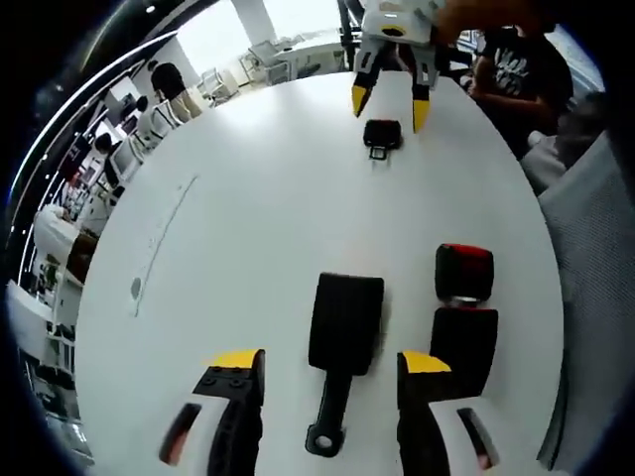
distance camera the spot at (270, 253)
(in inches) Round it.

9 inches.

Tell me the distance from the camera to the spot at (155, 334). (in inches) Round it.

8 inches.

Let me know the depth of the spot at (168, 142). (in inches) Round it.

23 inches.

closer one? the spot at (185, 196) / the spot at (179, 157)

The spot at (185, 196).

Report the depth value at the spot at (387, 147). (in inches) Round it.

10 inches.

